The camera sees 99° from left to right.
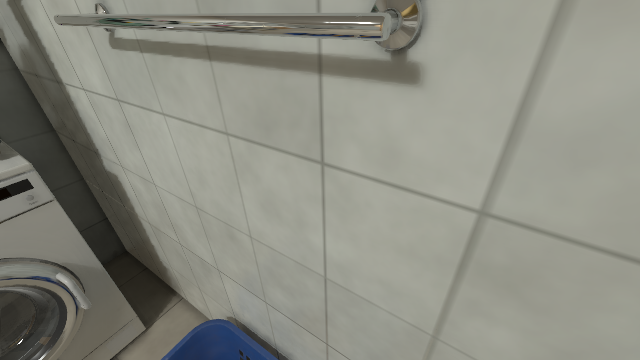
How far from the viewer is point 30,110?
1.11m

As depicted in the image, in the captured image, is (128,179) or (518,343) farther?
(128,179)

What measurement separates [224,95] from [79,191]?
1.36 meters

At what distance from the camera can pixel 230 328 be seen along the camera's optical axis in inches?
36.50

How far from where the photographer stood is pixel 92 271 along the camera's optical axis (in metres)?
0.94

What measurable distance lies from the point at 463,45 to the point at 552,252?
0.703 feet

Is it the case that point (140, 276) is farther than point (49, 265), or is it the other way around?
point (140, 276)

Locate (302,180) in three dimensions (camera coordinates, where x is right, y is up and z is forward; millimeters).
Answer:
(-27, -1, 424)

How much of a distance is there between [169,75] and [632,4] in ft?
1.88

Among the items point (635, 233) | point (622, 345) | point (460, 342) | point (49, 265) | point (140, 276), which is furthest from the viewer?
point (140, 276)

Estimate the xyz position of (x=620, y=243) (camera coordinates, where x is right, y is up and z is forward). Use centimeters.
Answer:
(25.4, -5.4, 23.1)

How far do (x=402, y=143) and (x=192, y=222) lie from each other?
2.224 ft

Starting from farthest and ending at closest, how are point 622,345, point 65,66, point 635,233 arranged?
point 65,66
point 622,345
point 635,233

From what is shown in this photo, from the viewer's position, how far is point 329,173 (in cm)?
38.4

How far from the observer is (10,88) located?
1045 millimetres

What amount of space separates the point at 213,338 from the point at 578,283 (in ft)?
3.42

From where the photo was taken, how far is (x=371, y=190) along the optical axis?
356 mm

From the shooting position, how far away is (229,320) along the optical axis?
1.05 metres

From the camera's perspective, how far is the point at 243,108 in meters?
0.42

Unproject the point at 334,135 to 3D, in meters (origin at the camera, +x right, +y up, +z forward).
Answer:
(0.018, 0.056, 0.347)

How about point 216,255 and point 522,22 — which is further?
point 216,255

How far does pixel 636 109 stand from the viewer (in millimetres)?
190

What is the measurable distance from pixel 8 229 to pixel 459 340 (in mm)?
1098
